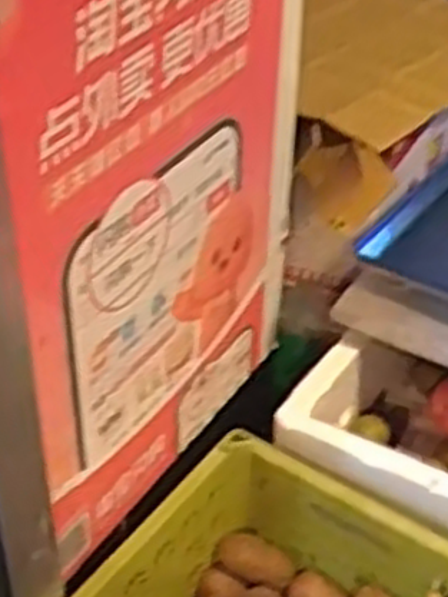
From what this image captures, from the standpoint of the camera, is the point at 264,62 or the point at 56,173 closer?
the point at 56,173

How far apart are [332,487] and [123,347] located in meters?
0.26

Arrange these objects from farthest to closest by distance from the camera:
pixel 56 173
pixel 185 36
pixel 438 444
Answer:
pixel 438 444, pixel 185 36, pixel 56 173

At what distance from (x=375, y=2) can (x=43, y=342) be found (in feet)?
3.00

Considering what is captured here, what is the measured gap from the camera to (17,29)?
0.62 meters

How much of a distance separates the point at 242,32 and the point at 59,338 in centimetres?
30.9

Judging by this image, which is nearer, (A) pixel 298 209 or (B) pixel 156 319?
(B) pixel 156 319

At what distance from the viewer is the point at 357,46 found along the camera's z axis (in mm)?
1389

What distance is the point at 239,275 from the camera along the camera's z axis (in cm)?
109.9

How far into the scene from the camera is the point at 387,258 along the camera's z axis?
3.590ft

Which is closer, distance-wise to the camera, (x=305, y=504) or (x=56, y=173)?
(x=56, y=173)

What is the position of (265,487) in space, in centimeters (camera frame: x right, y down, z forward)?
(4.3, 19.7, 105.3)

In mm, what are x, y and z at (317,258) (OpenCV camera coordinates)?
(123, -53, 1369)

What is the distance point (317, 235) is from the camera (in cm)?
133.6

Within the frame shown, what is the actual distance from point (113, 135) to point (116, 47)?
6.6cm

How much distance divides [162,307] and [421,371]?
45.0 cm

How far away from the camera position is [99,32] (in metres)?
0.70

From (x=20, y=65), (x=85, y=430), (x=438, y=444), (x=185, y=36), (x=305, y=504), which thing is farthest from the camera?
(x=438, y=444)

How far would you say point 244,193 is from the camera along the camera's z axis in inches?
40.58

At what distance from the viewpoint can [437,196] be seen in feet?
3.74

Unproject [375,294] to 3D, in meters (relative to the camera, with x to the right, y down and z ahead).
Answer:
(0.162, -0.004, 1.103)

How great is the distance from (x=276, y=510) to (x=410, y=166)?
58.4cm

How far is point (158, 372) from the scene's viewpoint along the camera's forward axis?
101.1 centimetres
